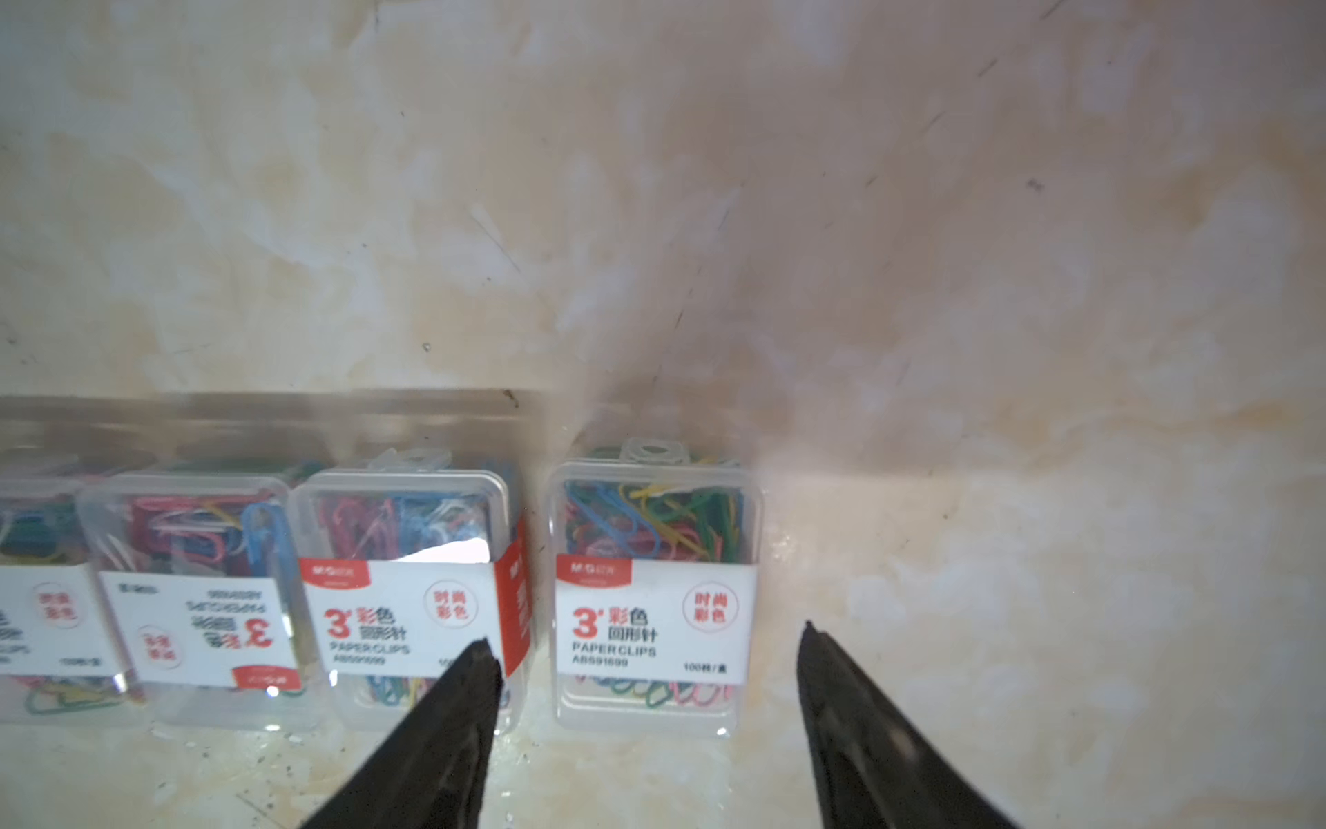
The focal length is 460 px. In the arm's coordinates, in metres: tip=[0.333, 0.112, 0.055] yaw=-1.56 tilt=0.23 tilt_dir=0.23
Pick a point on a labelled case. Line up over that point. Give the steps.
Labelled case: at (651, 516)
Spot straight below the gripper: (654, 607)
Gap right in the picture ≈ -0.002 m
Gap up in the picture ≈ 0.021 m
Picture right, in the arm's axes = (cos(yaw), sin(yaw)) = (cos(-1.56), sin(-1.56)) = (0.011, -1.000)
Picture up, in the arm's axes = (-sin(yaw), cos(yaw)) = (1.000, 0.011)
Move = gap right × picture right + gap up × picture up = -0.002 × (0.011, -1.000) + 0.021 × (1.000, 0.011) = (0.021, 0.002) m
Target = tip + move = (0.333, 0.112) + (0.021, 0.002) = (0.354, 0.114) m
Length of the move = √(0.021² + 0.002²) = 0.021 m
Already lined up (within 0.02 m)? 0.021 ≥ 0.02, so no
